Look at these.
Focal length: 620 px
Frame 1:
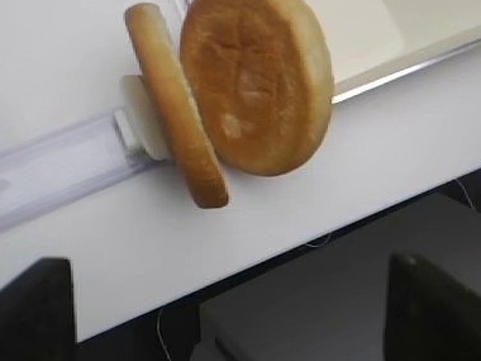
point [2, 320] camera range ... 3.6 in
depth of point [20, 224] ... 11.9 in
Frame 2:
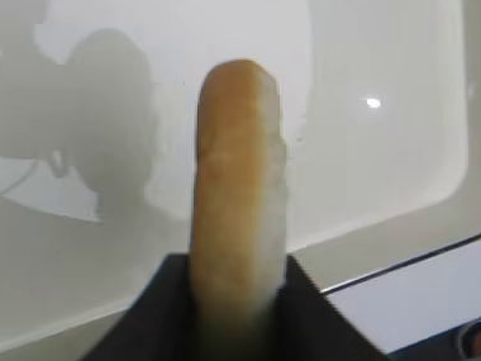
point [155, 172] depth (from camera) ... 9.5 in
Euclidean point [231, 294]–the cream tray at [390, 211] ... 7.9 in
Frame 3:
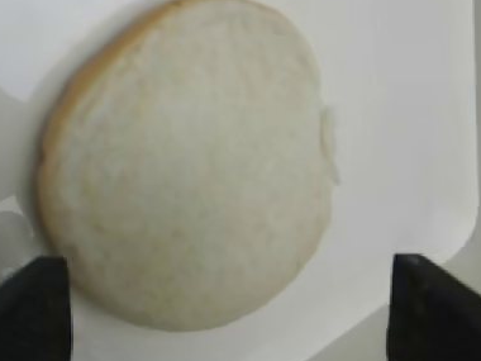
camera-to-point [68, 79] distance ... 5.8 in
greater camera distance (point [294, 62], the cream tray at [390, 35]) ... the cream tray at [390, 35]
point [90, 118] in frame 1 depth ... 12.2 in
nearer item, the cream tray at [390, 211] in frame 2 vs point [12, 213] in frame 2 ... point [12, 213] in frame 2
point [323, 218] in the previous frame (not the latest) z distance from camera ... 10.9 in
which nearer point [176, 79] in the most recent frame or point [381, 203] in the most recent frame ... point [176, 79] in the most recent frame
